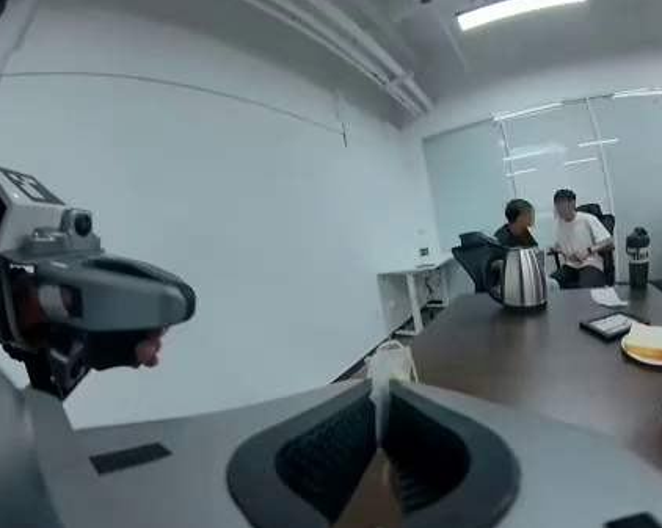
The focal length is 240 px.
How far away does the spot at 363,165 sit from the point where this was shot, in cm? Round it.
233 cm
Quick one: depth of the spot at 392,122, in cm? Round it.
292 cm
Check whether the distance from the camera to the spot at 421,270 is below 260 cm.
Yep
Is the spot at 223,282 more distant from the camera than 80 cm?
Yep
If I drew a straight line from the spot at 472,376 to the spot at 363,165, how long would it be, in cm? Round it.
230 cm
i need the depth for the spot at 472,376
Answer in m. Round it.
0.40 m
